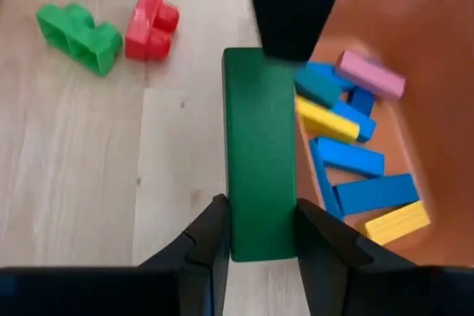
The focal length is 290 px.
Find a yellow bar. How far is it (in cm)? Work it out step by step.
Position in the image: (324, 123)
Edges: (317, 134), (329, 111)
Apparent size = sqrt((329 - 317)^2 + (134 - 111)^2) = 26 px
Actual size ≈ 2.5 cm
Distance = focal length * actual size / apparent size = 290 * 2.5 / 26 = 27.9 cm
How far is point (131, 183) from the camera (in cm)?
24.4
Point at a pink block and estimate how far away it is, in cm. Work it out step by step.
Position in the image: (377, 79)
Edges: (338, 60), (402, 92)
Apparent size = sqrt((402 - 338)^2 + (92 - 60)^2) = 72 px
Actual size ≈ 7.8 cm
Distance = focal length * actual size / apparent size = 290 * 7.8 / 72 = 31.4 cm
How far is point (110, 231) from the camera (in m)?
0.23
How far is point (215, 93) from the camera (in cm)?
28.6
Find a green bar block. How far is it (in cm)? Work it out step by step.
Position in the image: (257, 78)
Edges: (257, 48), (265, 259)
Apparent size = sqrt((265 - 257)^2 + (259 - 48)^2) = 211 px
Actual size ≈ 7.2 cm
Distance = focal length * actual size / apparent size = 290 * 7.2 / 211 = 9.9 cm
